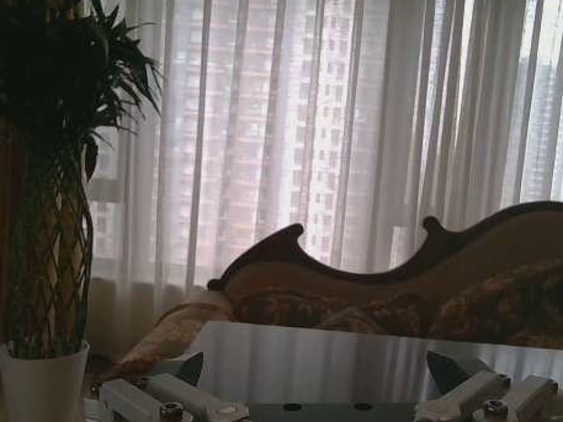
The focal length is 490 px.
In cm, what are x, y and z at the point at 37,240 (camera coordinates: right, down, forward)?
(-93.3, 11.5, 186.1)

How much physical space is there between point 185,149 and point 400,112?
112.7 centimetres

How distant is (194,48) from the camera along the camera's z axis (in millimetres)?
2533

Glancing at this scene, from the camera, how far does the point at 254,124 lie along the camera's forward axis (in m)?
2.54

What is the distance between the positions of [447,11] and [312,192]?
1149 millimetres

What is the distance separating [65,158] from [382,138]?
1505 millimetres

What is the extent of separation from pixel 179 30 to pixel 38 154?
1.07 meters

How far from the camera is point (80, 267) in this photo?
6.287 ft

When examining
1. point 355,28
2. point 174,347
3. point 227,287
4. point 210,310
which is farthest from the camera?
point 355,28

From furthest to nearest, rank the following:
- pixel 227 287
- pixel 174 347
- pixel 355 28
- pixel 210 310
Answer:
pixel 355 28
pixel 227 287
pixel 210 310
pixel 174 347

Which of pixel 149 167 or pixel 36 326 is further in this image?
pixel 149 167

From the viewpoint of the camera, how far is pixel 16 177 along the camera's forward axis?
237.7cm

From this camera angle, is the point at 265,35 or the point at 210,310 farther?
the point at 265,35

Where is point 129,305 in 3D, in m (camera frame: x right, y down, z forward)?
(-0.813, 0.509, 2.579)

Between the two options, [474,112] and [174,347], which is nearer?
[174,347]

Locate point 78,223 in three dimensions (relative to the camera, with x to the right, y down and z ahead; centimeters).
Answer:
(-79.3, 5.0, 190.3)

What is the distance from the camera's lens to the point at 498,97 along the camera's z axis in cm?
255.2

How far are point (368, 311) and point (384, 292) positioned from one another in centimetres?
16.1

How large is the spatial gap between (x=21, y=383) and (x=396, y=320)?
138.4cm

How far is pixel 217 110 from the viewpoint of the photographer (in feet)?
8.32

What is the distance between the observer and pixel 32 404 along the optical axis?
5.729 feet

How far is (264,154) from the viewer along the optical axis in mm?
2538

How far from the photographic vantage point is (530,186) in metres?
2.55
